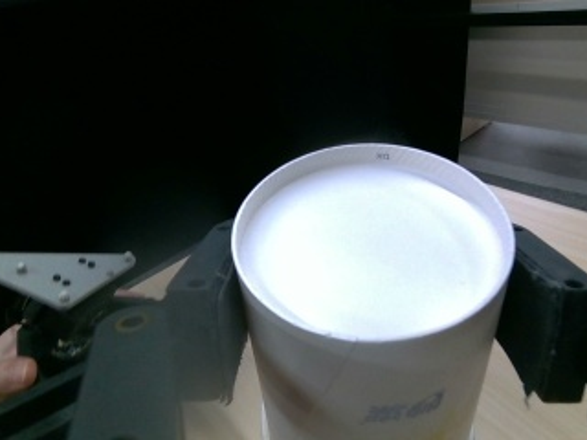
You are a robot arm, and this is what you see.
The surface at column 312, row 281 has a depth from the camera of 8 centimetres.
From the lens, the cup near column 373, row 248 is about 8 centimetres away.
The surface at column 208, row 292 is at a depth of 7 centimetres.
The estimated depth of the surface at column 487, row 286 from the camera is 7 centimetres.
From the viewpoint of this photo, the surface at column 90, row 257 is 29 centimetres away.
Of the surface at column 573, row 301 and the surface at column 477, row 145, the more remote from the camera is the surface at column 477, row 145.
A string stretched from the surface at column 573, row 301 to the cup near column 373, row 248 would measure 4 centimetres.
